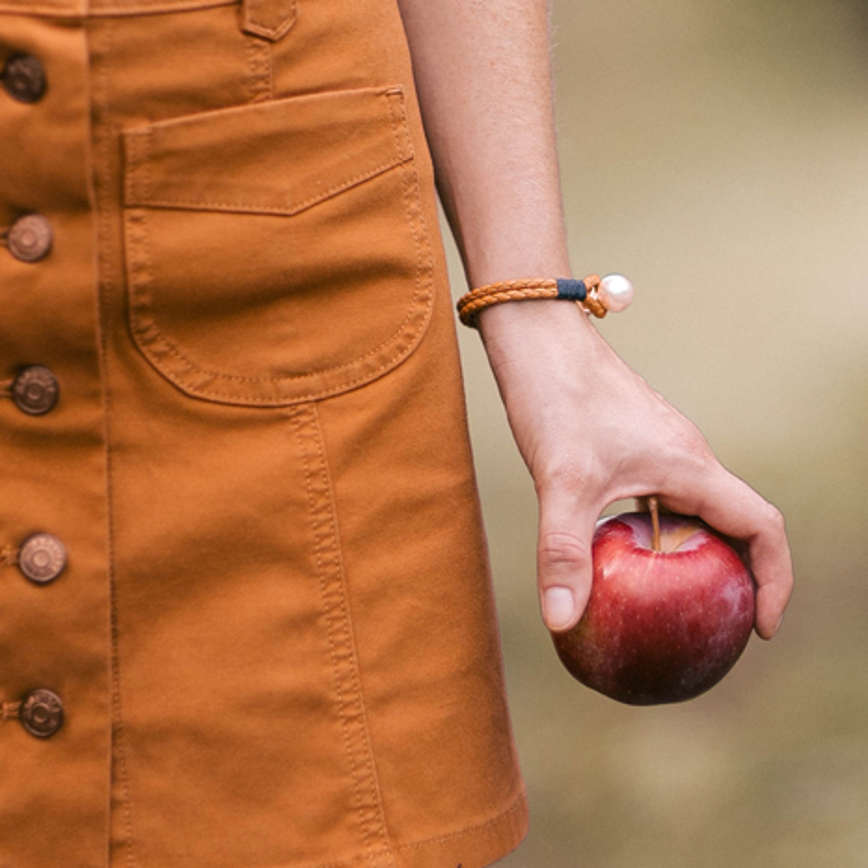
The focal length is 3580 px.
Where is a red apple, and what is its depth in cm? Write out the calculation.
Position in the image: (660, 610)
Opposite edges: (611, 697), (706, 524)
Apparent size = sqrt((706 - 611)**2 + (697 - 524)**2) = 197 px
True size ~ 8.2 cm
Depth = focal length * true size / apparent size = 3580 * 8.2 / 197 = 149.0 cm
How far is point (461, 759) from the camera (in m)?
1.51
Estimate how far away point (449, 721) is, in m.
1.51
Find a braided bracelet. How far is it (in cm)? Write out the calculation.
Position in the image: (563, 285)
Opposite edges: (459, 300), (632, 291)
Apparent size = sqrt((632 - 459)**2 + (300 - 291)**2) = 173 px
True size ~ 7.6 cm
Depth = focal length * true size / apparent size = 3580 * 7.6 / 173 = 157.3 cm
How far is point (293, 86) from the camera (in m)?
1.48
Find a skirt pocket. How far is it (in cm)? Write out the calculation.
Position in the image: (278, 246)
Opposite edges: (149, 362), (408, 127)
Apparent size = sqrt((408 - 149)**2 + (362 - 127)**2) = 350 px
True size ~ 14.4 cm
Depth = focal length * true size / apparent size = 3580 * 14.4 / 350 = 147.3 cm
